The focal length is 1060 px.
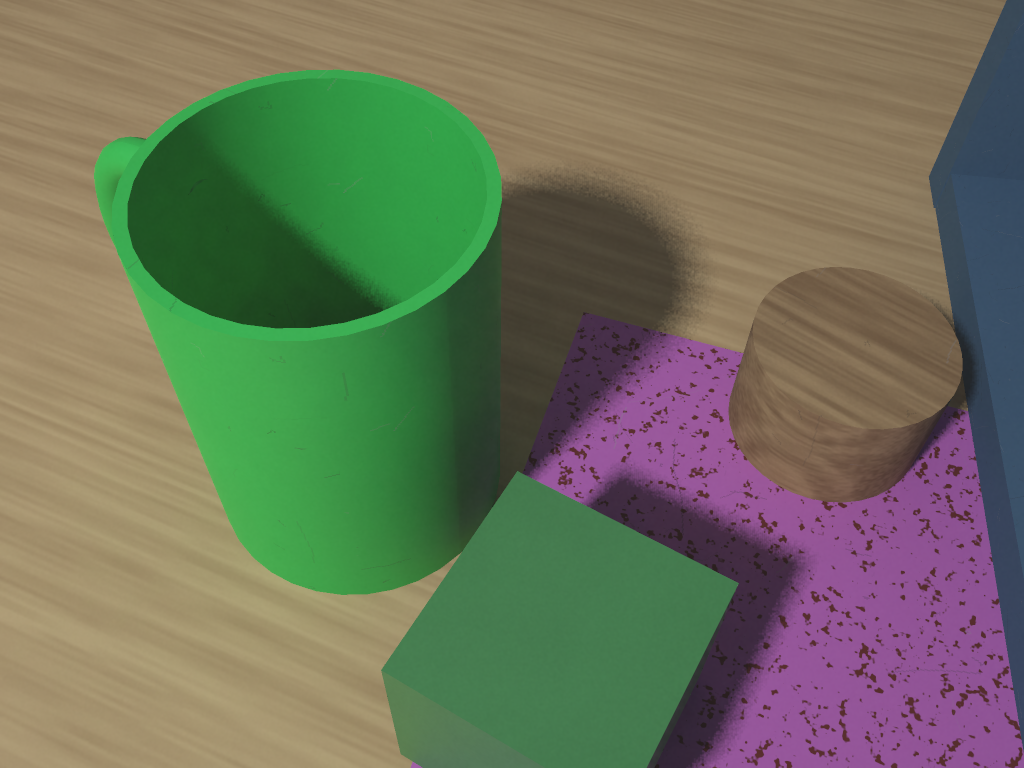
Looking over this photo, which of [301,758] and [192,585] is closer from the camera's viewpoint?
[301,758]

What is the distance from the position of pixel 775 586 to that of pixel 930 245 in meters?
0.14

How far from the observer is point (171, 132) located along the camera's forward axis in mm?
223

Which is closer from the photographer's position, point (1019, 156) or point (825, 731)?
point (825, 731)

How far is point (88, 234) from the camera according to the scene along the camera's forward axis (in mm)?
350

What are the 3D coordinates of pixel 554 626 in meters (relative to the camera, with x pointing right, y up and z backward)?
(0.009, -0.049, -0.214)

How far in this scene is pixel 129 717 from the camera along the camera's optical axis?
256 millimetres

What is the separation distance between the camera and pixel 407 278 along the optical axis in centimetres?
28.3

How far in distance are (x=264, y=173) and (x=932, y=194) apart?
235 mm

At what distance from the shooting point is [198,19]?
0.42 metres

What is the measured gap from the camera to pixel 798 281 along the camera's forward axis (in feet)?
0.96

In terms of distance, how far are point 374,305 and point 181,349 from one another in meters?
0.10

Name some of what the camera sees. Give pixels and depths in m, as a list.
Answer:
- cylinder [842,383]: 0.272 m
- block [554,643]: 0.212 m

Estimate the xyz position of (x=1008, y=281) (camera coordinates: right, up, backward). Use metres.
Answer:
(0.151, 0.031, -0.322)

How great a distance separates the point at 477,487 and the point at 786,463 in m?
0.09

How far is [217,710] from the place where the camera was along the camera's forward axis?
257 millimetres

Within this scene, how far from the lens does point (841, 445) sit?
0.27 meters
